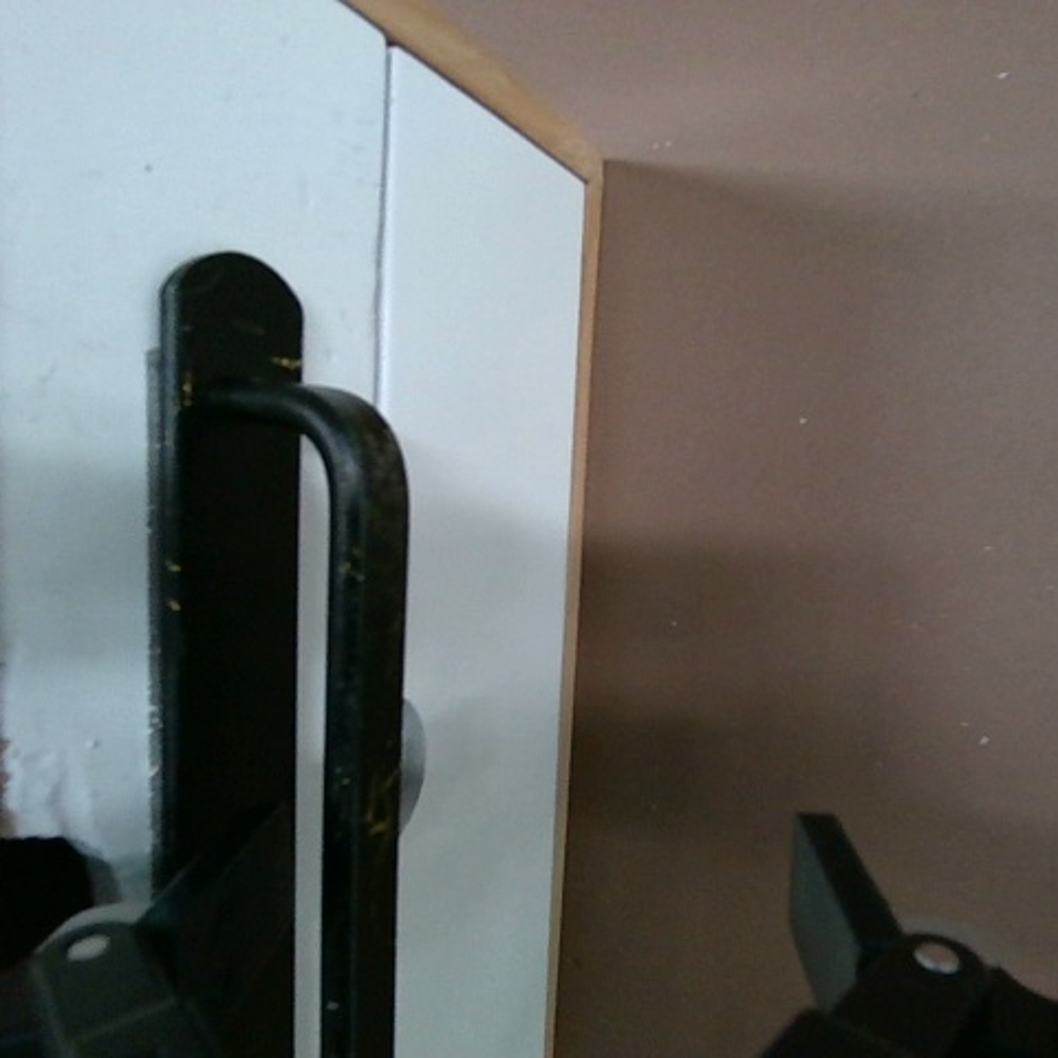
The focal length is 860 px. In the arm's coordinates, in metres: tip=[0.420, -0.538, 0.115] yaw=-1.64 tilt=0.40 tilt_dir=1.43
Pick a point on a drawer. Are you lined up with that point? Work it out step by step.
Drawer: at (481, 554)
Going straight down, the gripper lands at: (717, 703)
Gap right in the picture ≈ -0.047 m
Gap up in the picture ≈ 0.054 m
Picture right, in the arm's axes = (cos(yaw), sin(yaw)) = (cos(-1.64), sin(-1.64)) = (-0.069, -0.998)
Picture up, in the arm's axes = (-sin(yaw), cos(yaw)) = (0.998, -0.069)
Move = gap right × picture right + gap up × picture up = -0.047 × (-0.069, -0.998) + 0.054 × (0.998, -0.069) = (0.057, 0.043) m
New position = tip + move = (0.420, -0.538) + (0.057, 0.043) = (0.477, -0.495) m
Distance to move = √(0.057² + 0.043²) = 0.071 m
Lined up (within 0.02 m)? 0.071 ≥ 0.02, so no
